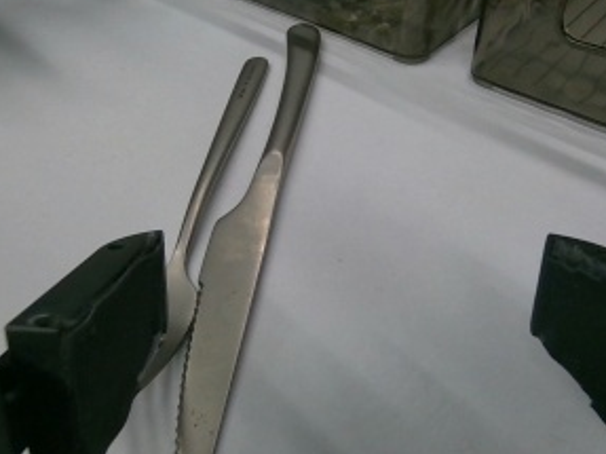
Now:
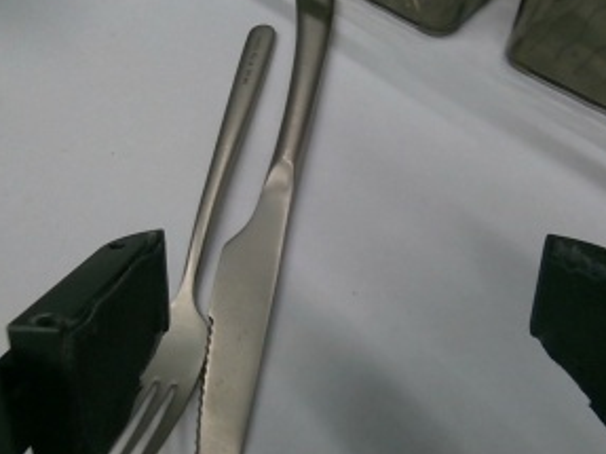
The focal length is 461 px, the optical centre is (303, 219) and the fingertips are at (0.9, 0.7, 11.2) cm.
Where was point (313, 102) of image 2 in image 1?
[301, 111]
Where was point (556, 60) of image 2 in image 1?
[516, 76]
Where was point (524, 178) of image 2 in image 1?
[495, 165]
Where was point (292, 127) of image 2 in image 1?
[282, 128]
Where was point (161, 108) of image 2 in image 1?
[162, 120]
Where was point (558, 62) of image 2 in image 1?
[518, 77]
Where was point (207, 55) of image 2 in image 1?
[207, 80]
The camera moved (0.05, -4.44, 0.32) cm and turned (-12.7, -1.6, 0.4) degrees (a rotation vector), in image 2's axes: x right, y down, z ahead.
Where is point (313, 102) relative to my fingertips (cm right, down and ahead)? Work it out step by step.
In image 1: (301, 111)
Lens distortion: small
With the camera's turn undone = (301, 111) rotated by (12.7, 1.6, -0.4) degrees = (313, -5)
Parallax in y = -5 − 102 = -107 px
Pixels from centre = -5 − 219 = -224 px
Depth = (focal length × move down − pixels from centre × move ahead) ÷ parallax = (461 × (-4.44) − (-224) × 0.32) ÷ (-107) = (-2046.84 − (-71.68)) ÷ (-107) = -1975.16 ÷ (-107) = 18.5 cm
Right of the camera = (x − centre x) × depth ÷ focal length = (313 − 303) × 18.5 ÷ 461 = 0.4 cm
Down from the camera = (y − centre y) × depth ÷ focal length = (102 − 219) × 18.5 ÷ 461 = -4.7 cm
From the fingertips = (right, down, depth) − fingertips = (0.4, -4.7, 18.5) − (0.9, 0.7, 11.2) = (-0.5, -5.4, 7.3) cm
If I closed now, would that point be between the fingertips? no
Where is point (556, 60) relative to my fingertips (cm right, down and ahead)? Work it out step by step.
In image 1: (516, 76)
Lens distortion: small
With the camera's turn undone = (516, 76) rotated by (12.7, 1.6, -0.4) degrees = (553, -51)
Parallax in y = -51 − 60 = -111 px
Pixels from centre = -51 − 219 = -270 px
Depth = (focal length × move down − pixels from centre × move ahead) ÷ parallax = (461 × (-4.44) − (-270) × 0.32) ÷ (-111) = (-2046.84 − (-86.4)) ÷ (-111) = -1960.44 ÷ (-111) = 17.7 cm
Right of the camera = (x − centre x) × depth ÷ focal length = (556 − 303) × 17.7 ÷ 461 = 9.7 cm
Down from the camera = (y − centre y) × depth ÷ focal length = (60 − 219) × 17.7 ÷ 461 = -6.1 cm
From the fingertips = (right, down, depth) − fingertips = (9.7, -6.1, 17.7) − (0.9, 0.7, 11.2) = (8.8, -6.8, 6.5) cm
If I closed now, would that point be between the fingertips? no
